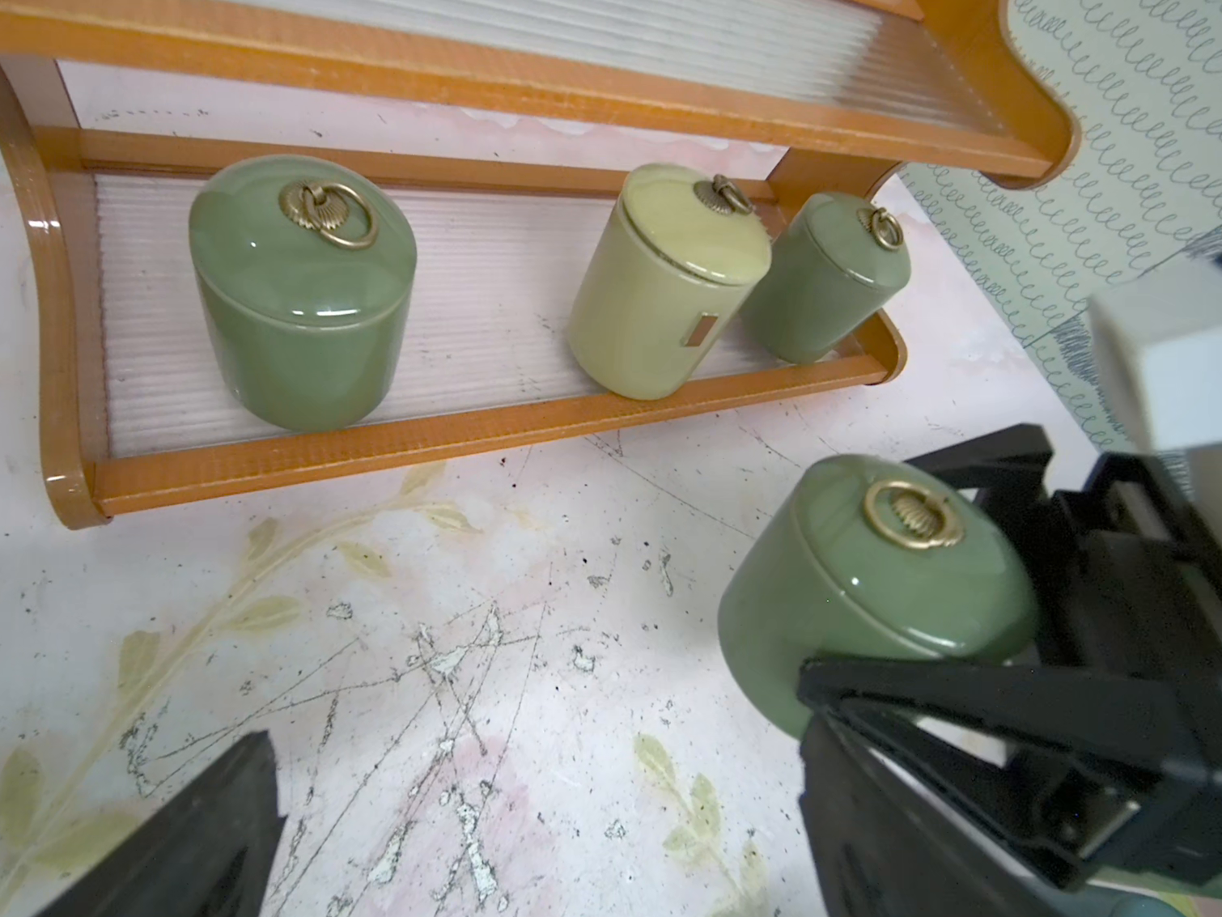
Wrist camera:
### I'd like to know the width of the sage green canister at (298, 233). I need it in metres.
about 0.07 m

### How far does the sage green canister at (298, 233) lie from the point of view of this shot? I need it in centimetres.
about 18 cm

